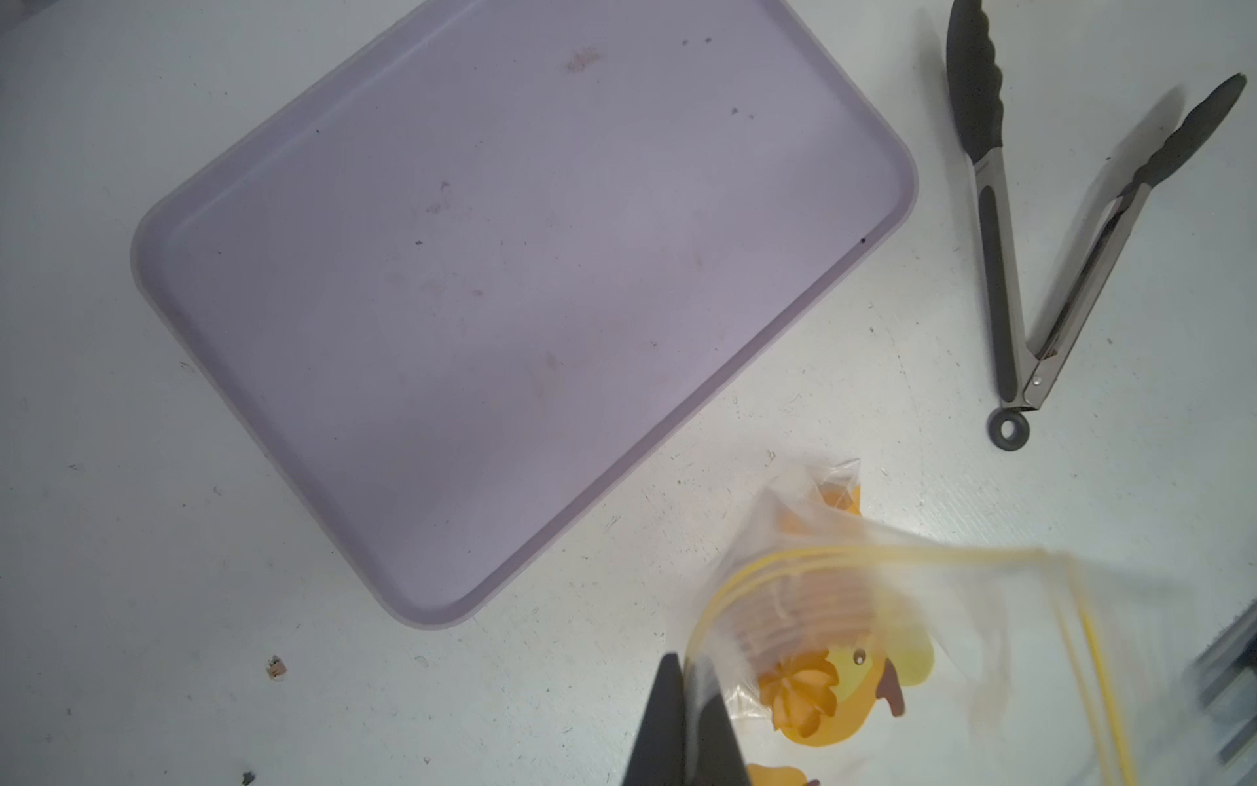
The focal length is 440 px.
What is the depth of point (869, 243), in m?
0.27
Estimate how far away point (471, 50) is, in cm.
27.6
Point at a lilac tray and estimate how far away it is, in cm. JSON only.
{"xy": [486, 260], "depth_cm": 26.4}
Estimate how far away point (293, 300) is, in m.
0.26
